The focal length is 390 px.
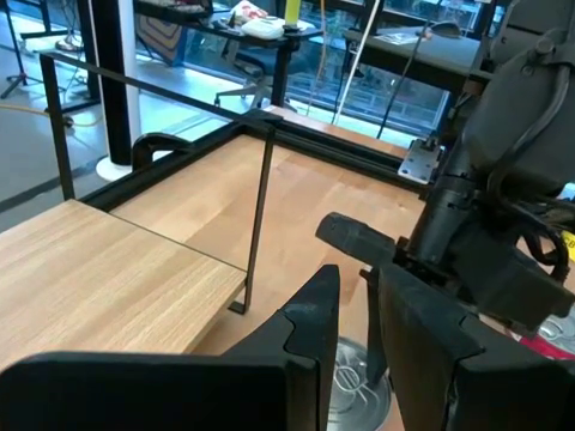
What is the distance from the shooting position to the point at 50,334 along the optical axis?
263 mm

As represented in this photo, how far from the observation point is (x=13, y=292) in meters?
0.287

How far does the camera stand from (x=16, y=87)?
9.359 ft

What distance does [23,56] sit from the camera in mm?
3287

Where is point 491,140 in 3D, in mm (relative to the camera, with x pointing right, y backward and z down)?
(106, -193, -39)

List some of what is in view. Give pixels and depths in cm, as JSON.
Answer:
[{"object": "shelf", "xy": [90, 269], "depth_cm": 31.6}]

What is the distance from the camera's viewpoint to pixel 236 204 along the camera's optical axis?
0.504 m

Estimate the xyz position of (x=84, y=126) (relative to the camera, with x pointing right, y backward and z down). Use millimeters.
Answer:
(-1283, -2571, -567)

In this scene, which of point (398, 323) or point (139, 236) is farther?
point (139, 236)

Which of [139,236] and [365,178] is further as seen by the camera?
[365,178]

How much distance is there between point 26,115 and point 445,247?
9.669 ft

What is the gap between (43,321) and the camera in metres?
0.271

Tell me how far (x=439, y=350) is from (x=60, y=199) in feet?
6.983

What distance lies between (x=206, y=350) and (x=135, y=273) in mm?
83

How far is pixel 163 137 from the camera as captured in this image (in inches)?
21.62

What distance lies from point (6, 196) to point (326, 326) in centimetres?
220.0

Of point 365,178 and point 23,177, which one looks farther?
point 23,177

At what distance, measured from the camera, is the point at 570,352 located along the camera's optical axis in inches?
12.82
